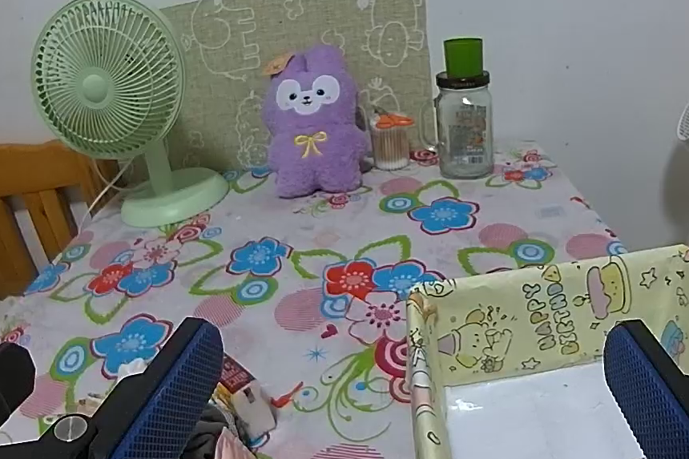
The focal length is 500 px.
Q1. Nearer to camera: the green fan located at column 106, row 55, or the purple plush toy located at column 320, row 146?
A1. It looks like the green fan is nearer.

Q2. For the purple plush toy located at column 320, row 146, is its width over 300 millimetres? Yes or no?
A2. No

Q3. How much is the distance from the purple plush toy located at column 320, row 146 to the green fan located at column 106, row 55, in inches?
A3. approx 11.9 inches

